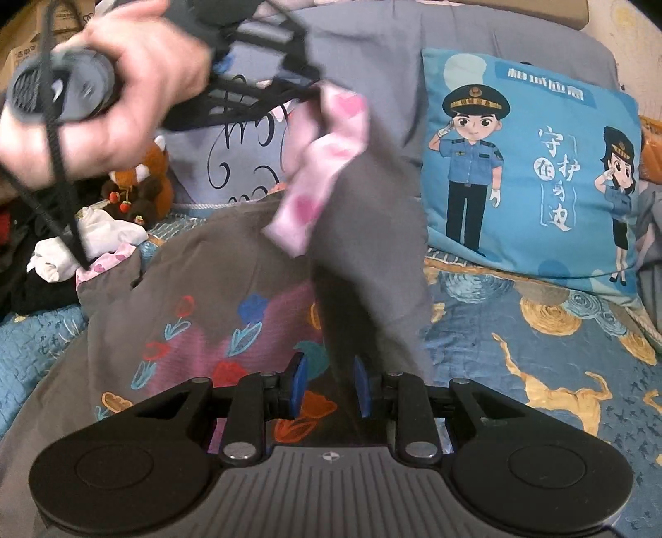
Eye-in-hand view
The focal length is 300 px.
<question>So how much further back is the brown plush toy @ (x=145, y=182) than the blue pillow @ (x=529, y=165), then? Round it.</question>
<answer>23 cm</answer>
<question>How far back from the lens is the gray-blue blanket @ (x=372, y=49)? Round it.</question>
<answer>43 cm</answer>
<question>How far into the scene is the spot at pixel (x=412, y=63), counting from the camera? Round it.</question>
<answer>42 cm</answer>
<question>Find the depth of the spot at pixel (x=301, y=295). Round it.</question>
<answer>27 cm</answer>
